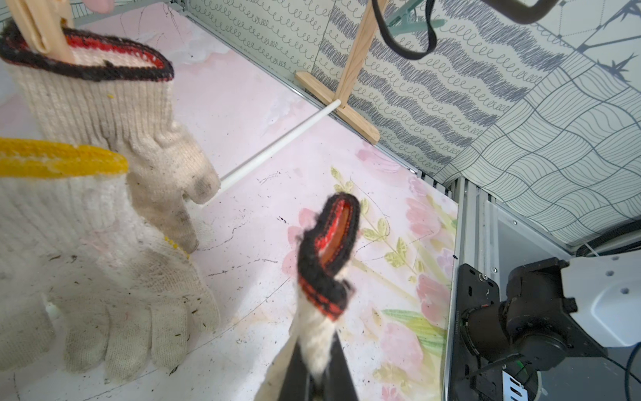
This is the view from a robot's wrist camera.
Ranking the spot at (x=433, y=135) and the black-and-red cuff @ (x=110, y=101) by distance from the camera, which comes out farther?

the spot at (x=433, y=135)

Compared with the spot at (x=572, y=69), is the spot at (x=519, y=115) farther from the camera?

yep

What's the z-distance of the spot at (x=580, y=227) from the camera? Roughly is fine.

22 in

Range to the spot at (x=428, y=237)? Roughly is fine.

18 in

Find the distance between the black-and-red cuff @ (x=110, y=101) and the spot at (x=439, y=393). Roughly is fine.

16 in

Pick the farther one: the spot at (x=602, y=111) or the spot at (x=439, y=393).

the spot at (x=602, y=111)

